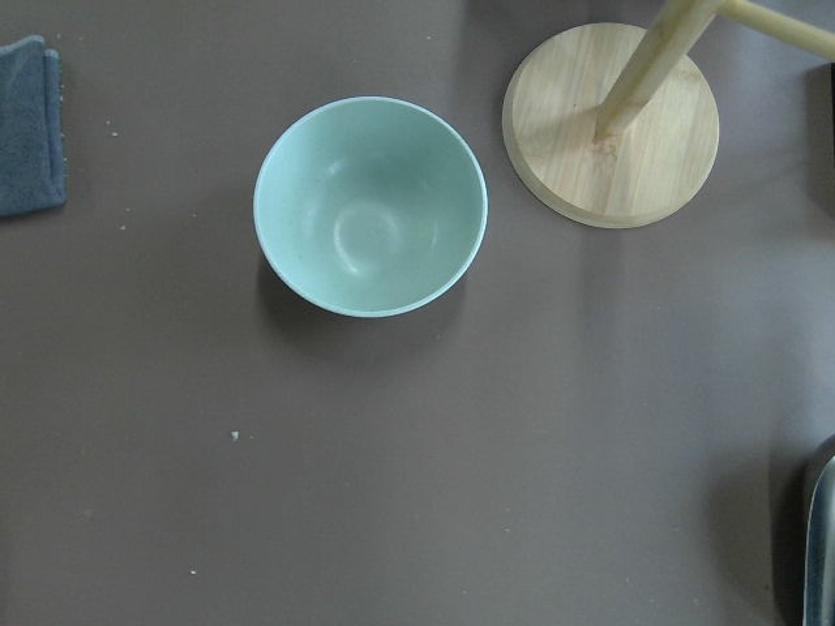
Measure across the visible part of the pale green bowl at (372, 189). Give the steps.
Physical span: about 13.3 cm
Edge pixels: (255, 206), (487, 206)
Apparent span = 487 - 255 = 232 px
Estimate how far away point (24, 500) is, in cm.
36.2
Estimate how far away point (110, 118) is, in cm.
41.2
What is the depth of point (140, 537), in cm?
36.0
